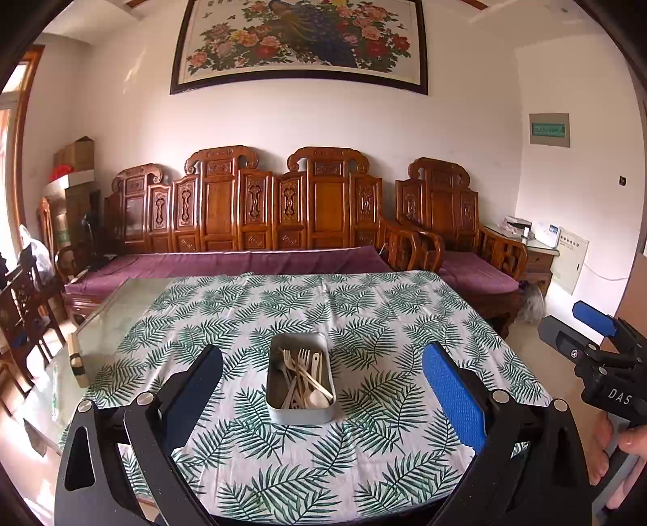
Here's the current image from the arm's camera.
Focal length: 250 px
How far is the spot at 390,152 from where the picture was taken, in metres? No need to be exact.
1.50 metres
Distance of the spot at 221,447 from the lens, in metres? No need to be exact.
0.33 metres
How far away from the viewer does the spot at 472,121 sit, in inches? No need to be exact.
55 inches
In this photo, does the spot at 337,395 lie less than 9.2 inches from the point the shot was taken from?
no
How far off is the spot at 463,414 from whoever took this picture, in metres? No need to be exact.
0.07 metres
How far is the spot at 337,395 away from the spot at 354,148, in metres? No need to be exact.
1.49 metres
